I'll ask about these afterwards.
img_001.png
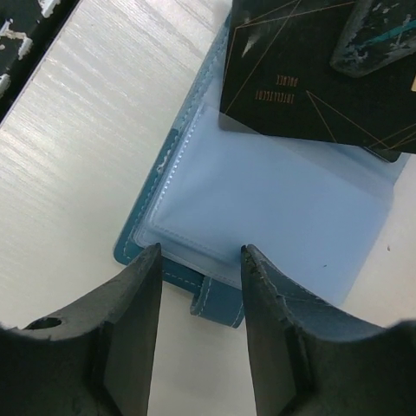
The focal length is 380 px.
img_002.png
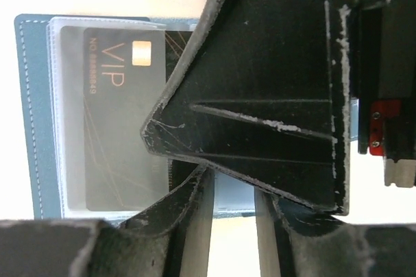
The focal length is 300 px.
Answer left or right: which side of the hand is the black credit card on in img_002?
left
